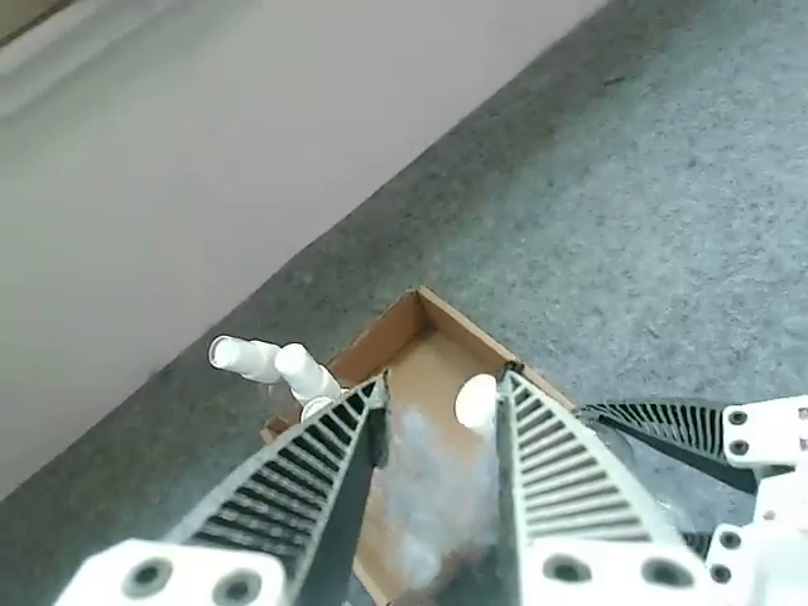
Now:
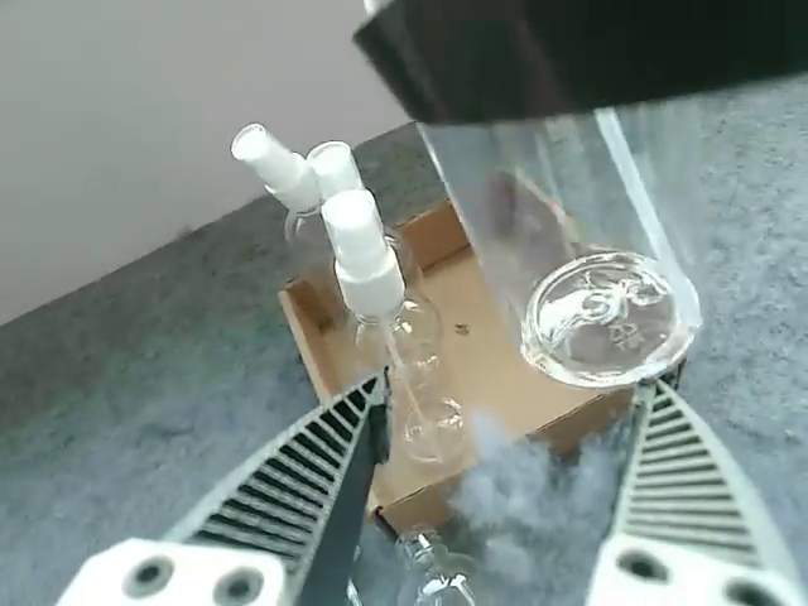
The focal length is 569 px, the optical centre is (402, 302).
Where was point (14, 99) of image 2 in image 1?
out of view
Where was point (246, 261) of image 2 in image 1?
[217, 391]
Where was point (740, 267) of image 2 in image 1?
[614, 329]
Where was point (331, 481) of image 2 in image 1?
on the gripper
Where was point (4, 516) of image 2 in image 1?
out of view
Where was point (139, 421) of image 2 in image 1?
hidden
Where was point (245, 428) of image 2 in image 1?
hidden
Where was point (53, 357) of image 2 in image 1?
[66, 521]
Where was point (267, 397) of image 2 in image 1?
hidden
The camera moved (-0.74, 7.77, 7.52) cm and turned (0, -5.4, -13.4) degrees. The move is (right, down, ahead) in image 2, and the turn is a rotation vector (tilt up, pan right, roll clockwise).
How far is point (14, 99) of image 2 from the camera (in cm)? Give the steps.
Same point in image 1: out of view, so can't triangulate
Estimated depth ≈ 40.2 cm
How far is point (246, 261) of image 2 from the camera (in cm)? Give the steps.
Same point in image 1: (217, 391)
Lens distortion: small
Corrected for the turn = (217, 391) rotated by (0, 5.4, 13.4) degrees = (259, 351)
Parallax in y = 351 - 261 = 90 px
Pixels from centre = 351 - 302 = 49 px
Depth = (focal length * move down - pixels from centre * move ahead) / parallax = (569 * 7.77 - 49 * 7.52) / 90 = (4421.13 - 368.48) / 90 = 4052.65 / 90 = 45.0 cm
